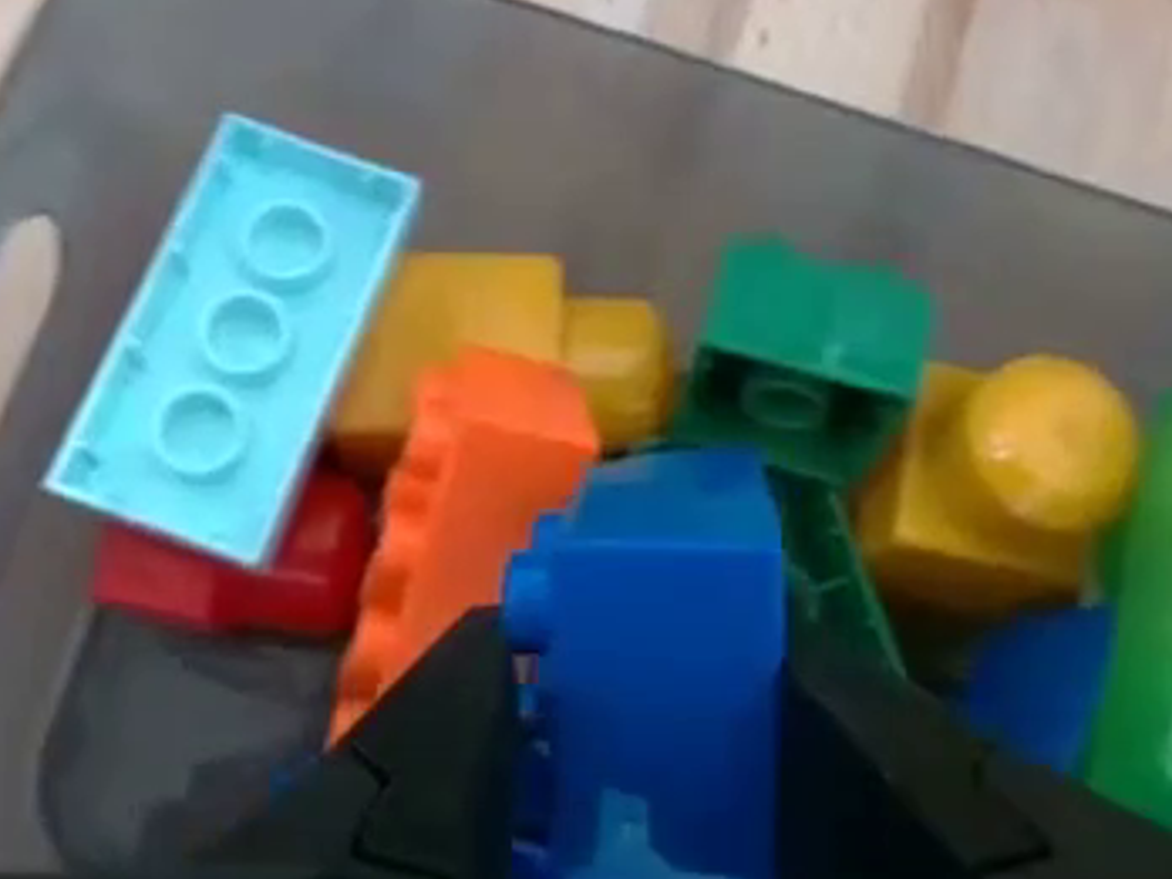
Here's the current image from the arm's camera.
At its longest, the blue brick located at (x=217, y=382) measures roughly 6.0 cm.
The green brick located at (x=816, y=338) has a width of 3.1 cm.
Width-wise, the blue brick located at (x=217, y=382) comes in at 3.1 cm.
